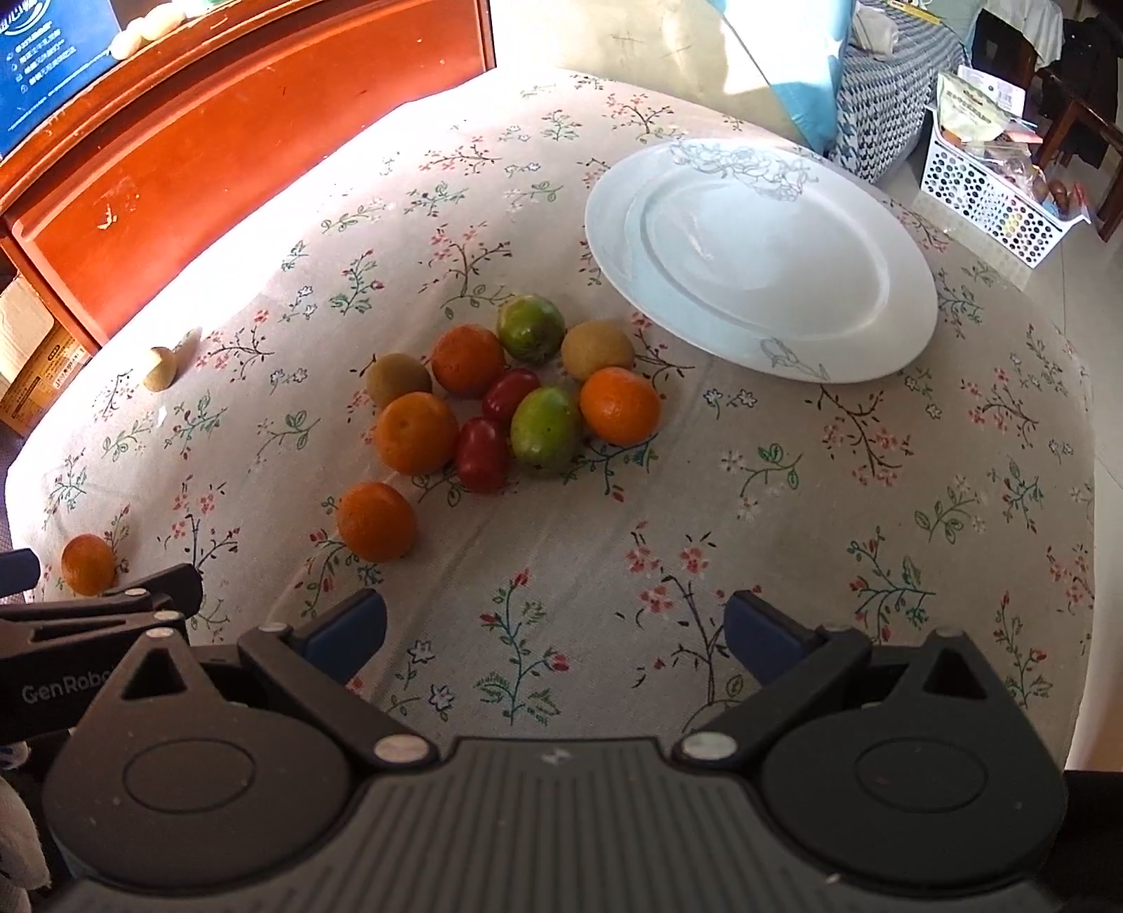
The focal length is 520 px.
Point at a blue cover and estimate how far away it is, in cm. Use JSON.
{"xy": [883, 96], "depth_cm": 43.1}
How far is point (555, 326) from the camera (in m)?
0.22
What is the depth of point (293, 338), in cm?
25.2
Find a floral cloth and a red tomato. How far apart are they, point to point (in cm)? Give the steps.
Floral cloth: pixel (918, 498), depth ~ 19.1 cm
Red tomato: pixel (481, 442), depth ~ 19.5 cm
Offset across the image ~ 19.0 cm
Depth offset = 19.5 - 19.1 = 0.4 cm
Distance = sqrt(offset across the image**2 + depth offset**2) = sqrt(19.0**2 + 0.4**2) = 19.0 cm
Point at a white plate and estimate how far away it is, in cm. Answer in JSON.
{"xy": [746, 248], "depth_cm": 25.5}
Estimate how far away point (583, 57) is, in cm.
35.8
